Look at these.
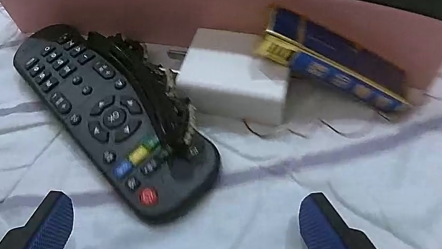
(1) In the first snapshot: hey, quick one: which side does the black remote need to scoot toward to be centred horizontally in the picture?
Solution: Right.
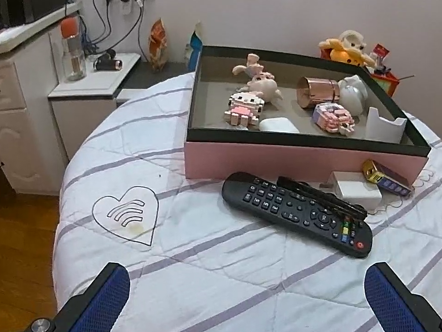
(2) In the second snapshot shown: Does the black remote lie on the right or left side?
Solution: Right.
